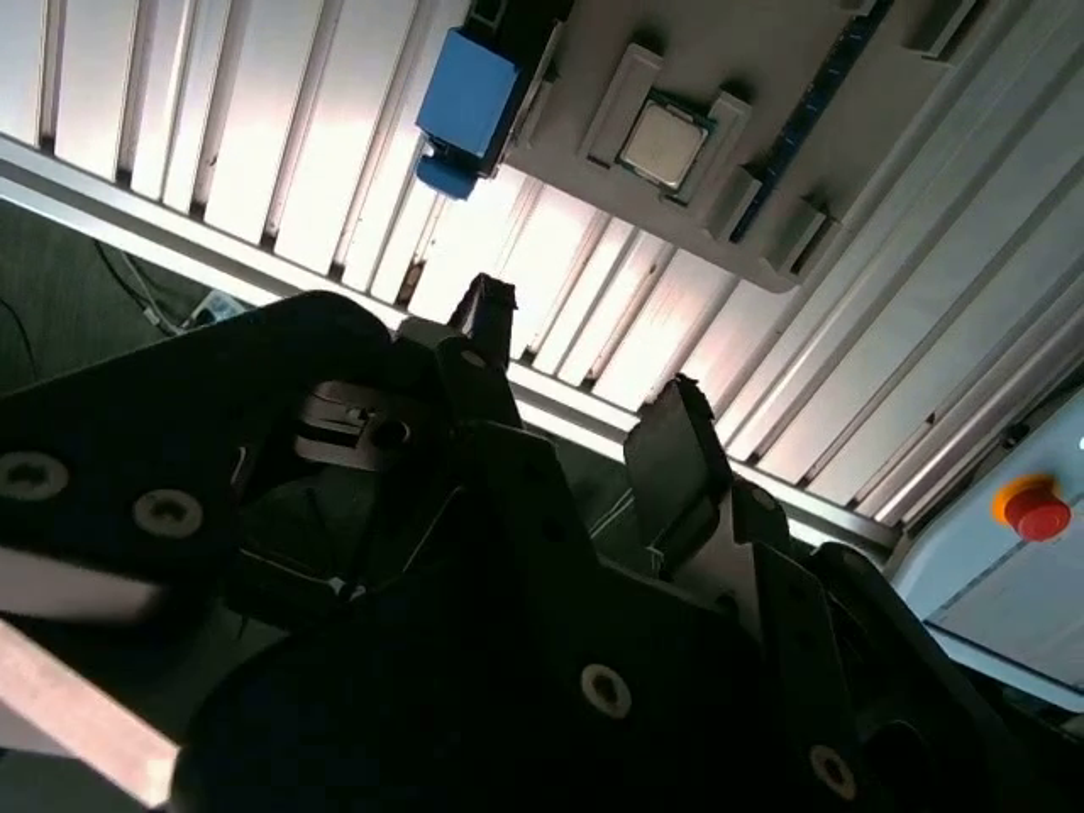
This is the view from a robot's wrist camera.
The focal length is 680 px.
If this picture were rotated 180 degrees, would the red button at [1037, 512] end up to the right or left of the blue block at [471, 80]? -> left
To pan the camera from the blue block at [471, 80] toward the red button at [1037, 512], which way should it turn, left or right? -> right
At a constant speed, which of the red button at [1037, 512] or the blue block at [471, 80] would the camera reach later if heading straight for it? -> the red button
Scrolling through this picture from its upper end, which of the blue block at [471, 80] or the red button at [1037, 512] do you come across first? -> the blue block
